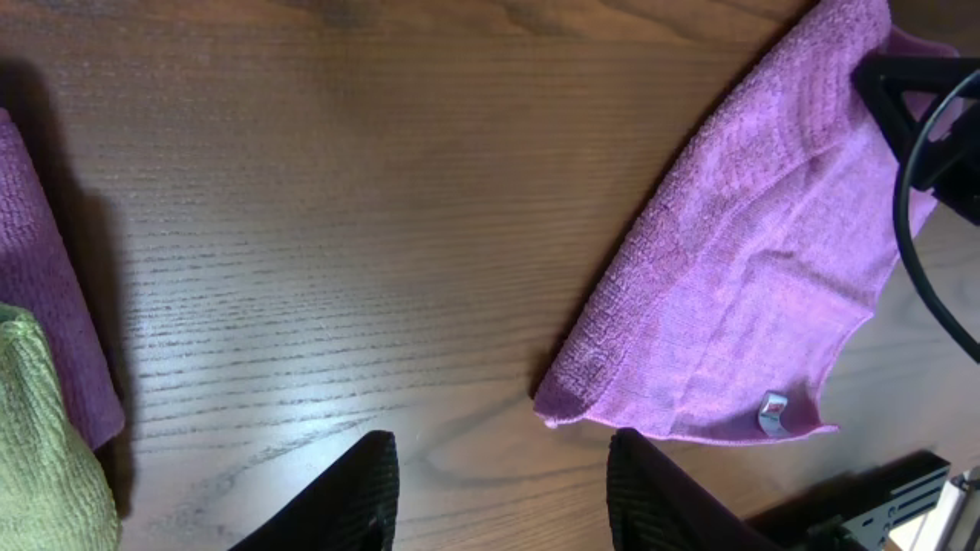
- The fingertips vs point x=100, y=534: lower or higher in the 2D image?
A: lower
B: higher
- B
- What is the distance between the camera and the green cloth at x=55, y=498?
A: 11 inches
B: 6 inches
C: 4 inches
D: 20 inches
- B
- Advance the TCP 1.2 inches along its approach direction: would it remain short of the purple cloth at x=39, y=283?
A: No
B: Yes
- B
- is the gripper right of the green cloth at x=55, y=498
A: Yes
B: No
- A
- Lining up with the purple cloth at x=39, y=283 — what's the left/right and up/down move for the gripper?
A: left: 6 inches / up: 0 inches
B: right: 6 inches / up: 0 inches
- A
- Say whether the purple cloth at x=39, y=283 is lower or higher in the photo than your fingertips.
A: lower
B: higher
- B
